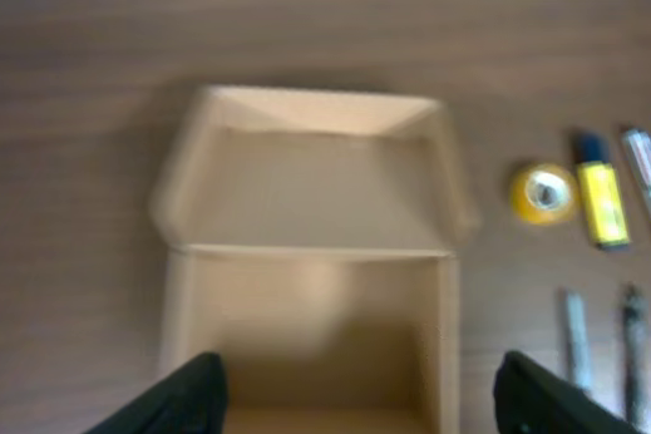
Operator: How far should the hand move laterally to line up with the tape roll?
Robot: Should be 17.0 cm to the right.
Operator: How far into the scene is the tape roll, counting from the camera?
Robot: Roughly 39.4 cm from the viewpoint.
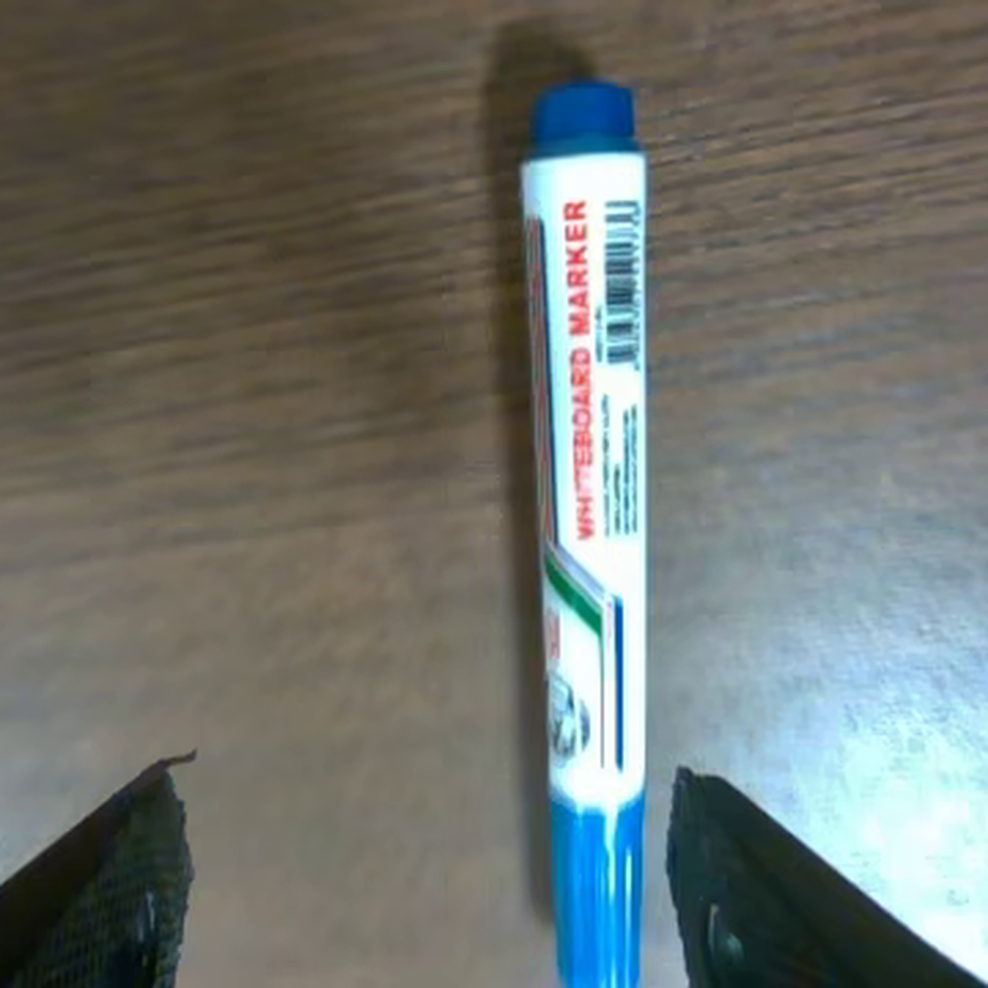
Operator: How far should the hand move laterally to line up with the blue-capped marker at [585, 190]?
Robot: Should be 1.8 cm to the right.
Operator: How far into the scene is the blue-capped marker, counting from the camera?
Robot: Roughly 10.7 cm from the viewpoint.
